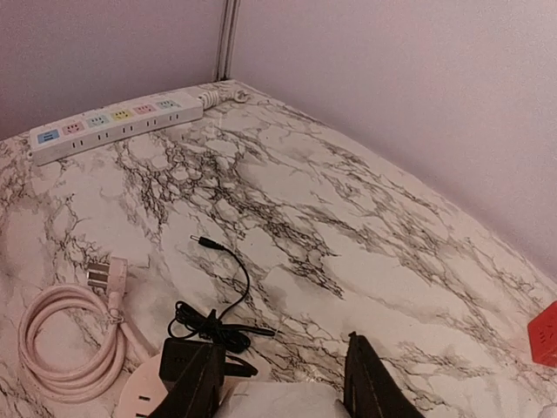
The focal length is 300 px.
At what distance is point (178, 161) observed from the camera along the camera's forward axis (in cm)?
40.9

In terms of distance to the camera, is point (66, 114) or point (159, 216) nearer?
point (159, 216)

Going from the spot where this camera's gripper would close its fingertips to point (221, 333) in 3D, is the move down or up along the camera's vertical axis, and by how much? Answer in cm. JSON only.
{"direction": "down", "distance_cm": 5.0}

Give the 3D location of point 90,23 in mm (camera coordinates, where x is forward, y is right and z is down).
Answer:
(449, -365, -369)

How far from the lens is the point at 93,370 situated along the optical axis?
0.176m

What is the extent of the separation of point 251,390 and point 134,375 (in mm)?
149

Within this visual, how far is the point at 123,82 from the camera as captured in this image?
0.588 meters

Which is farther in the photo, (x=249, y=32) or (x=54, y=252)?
(x=249, y=32)

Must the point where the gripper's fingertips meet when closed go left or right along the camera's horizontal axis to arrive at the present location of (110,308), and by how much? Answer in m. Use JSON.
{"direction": "left", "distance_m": 0.130}

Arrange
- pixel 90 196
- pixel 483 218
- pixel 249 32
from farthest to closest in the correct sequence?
pixel 249 32, pixel 483 218, pixel 90 196

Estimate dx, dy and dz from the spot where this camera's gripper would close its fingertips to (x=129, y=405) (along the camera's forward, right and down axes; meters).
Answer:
(0.057, -0.094, 0.077)

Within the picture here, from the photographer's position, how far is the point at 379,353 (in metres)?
0.241

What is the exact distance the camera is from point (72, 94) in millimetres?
510

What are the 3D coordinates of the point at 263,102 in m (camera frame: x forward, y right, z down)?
(0.630, -0.018, -0.228)

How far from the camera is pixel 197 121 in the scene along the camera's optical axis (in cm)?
51.1

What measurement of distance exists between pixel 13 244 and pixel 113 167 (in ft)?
0.570

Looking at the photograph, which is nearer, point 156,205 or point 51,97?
point 156,205

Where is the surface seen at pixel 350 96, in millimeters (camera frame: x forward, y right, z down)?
(556, 156, -219)

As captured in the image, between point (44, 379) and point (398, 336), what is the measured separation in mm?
315

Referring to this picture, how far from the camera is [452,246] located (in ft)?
1.235

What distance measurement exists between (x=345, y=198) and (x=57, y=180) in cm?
39.9

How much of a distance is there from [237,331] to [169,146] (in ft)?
1.013

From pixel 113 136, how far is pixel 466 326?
544 millimetres

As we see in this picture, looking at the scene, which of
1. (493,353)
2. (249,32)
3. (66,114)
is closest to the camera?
(493,353)

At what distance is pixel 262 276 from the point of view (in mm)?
289

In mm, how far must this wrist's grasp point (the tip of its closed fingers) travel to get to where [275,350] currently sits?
155

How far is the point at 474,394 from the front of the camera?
8.24 inches
